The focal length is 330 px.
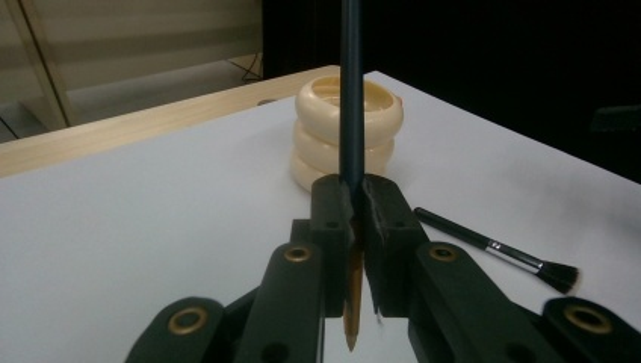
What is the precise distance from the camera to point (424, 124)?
1.621 feet

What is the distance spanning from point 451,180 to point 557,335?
1.164 ft

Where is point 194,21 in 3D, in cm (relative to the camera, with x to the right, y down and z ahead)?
(-56.8, -72.0, 146.7)

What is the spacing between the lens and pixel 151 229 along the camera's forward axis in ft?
0.89

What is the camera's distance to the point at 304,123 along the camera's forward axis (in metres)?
0.29

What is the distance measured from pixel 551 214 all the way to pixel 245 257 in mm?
336

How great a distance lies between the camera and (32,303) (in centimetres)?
21.2

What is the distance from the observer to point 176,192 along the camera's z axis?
0.31 m

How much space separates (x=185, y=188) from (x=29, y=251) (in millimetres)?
122

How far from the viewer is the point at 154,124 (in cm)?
43.0

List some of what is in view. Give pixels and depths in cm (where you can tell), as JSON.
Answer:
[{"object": "long thin dark stick", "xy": [349, 91]}, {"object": "cream ribbed cup", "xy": [321, 123], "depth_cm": 28.1}, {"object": "small black makeup brush", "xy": [495, 248], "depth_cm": 30.0}]

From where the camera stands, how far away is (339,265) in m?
0.08

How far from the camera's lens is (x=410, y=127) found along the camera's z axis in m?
0.48

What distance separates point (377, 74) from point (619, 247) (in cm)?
45.3

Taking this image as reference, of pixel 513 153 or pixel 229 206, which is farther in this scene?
pixel 513 153

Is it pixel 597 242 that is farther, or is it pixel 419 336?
pixel 597 242

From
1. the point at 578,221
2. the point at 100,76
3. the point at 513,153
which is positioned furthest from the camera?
the point at 100,76

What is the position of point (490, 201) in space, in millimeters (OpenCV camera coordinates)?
(192, 23, 368)
